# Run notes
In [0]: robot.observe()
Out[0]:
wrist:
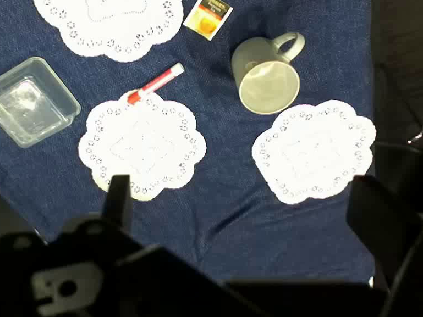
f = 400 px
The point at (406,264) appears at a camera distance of 4.0 inches.
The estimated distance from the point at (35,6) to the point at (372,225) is 24.7 inches.
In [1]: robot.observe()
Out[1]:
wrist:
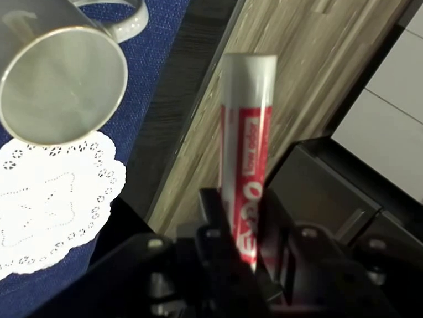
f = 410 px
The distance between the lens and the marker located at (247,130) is 5.8 inches.
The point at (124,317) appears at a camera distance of 4.2 inches.
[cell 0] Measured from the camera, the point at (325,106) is 31.9 inches away.
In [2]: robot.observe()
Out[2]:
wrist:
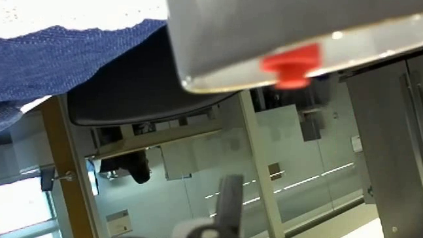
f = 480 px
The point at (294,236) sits 217.8 inches from the camera.
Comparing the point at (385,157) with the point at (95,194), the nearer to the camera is the point at (385,157).
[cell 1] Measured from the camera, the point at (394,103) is 119.8 inches away.
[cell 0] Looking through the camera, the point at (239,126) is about 31.9 inches away.
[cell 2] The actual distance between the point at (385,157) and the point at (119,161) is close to 105.6 inches.
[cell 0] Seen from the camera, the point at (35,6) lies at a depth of 24.0 inches.
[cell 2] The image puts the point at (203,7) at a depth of 4.7 inches.
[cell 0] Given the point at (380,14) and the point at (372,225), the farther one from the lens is the point at (380,14).
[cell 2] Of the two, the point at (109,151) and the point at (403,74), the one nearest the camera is the point at (403,74).
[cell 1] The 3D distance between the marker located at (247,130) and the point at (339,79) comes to 124.9 inches.
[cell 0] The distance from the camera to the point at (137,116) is 29.6 inches.
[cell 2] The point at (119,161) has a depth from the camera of 198.8 inches.
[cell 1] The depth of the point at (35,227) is 20.5 inches.
